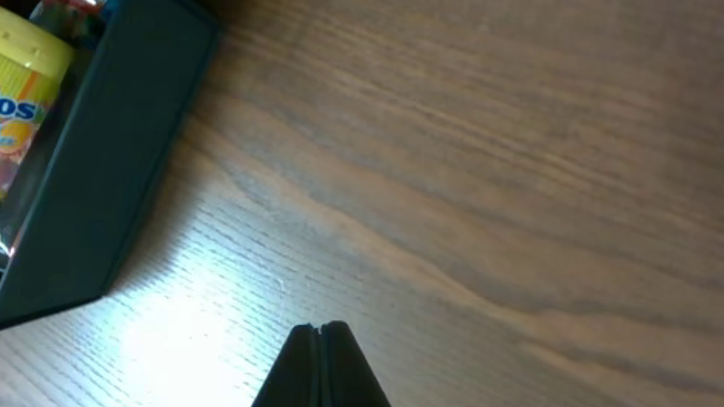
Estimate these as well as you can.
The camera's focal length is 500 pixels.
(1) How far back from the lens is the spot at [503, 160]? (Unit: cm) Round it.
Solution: 25
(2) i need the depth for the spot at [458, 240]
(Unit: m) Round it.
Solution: 0.25
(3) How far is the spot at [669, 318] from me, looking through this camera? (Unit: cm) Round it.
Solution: 24
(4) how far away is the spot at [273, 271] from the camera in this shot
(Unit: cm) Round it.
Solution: 27
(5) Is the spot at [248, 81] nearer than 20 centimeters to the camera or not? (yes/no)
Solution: no
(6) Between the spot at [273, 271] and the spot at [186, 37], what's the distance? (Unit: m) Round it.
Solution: 0.13
